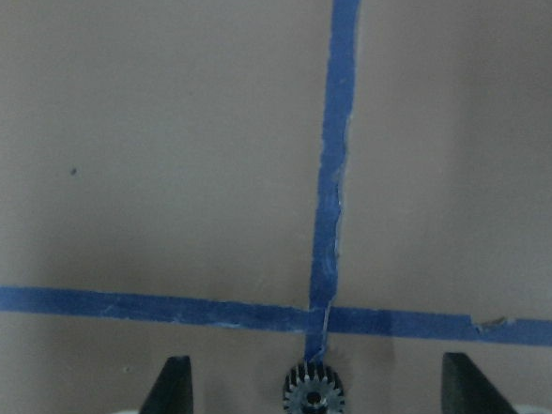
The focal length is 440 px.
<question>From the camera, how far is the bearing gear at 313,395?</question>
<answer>0.155 m</answer>
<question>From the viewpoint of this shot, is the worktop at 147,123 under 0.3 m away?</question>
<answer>yes</answer>
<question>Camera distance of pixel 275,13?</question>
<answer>0.150 m</answer>
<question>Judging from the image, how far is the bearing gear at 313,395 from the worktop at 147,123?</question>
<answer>0.113 m</answer>
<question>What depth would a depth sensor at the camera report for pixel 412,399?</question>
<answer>0.162 m</answer>
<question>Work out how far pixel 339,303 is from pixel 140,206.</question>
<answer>0.081 m</answer>
